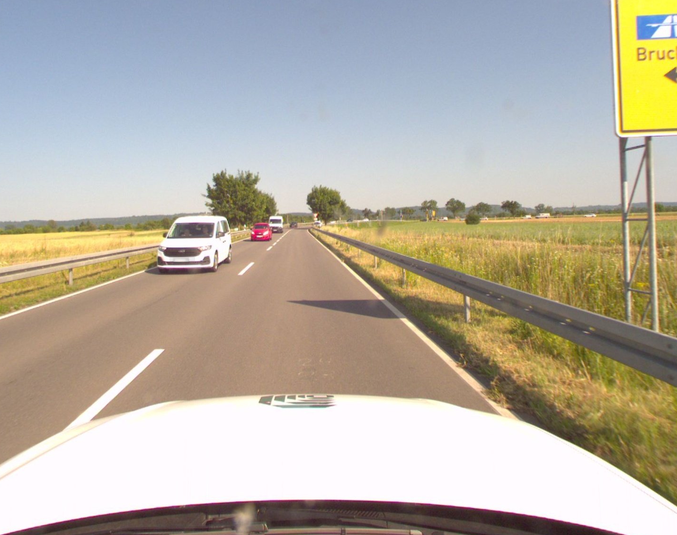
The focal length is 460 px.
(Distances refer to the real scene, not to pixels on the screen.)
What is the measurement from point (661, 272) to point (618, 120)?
133 inches

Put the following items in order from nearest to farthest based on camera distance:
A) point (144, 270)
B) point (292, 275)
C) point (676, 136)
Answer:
point (676, 136)
point (292, 275)
point (144, 270)

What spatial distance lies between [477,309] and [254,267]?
9619 mm

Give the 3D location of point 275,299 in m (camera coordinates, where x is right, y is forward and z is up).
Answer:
(-1.30, 9.16, -0.61)

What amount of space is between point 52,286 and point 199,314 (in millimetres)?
5656

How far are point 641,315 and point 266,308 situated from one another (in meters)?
5.41

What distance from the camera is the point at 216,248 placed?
14.7 meters

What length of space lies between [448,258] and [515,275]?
2555 millimetres

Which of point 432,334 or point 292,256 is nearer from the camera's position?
point 432,334

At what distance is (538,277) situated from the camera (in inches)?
377

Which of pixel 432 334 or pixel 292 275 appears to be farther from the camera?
pixel 292 275

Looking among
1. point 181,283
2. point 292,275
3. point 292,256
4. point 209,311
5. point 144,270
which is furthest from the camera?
point 292,256

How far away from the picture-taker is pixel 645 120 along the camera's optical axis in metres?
5.20

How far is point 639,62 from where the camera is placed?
202 inches

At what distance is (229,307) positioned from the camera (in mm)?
8363

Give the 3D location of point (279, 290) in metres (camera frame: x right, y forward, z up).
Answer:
(-1.40, 10.35, -0.50)

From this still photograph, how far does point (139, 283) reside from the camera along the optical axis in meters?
11.5

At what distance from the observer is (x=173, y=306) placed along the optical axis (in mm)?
8310

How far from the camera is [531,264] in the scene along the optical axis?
32.7 ft

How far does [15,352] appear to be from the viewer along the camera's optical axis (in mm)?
5361

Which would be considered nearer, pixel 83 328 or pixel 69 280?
pixel 83 328

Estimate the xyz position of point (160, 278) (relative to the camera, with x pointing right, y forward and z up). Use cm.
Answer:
(-510, 1262, -30)

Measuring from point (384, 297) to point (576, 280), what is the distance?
344 cm
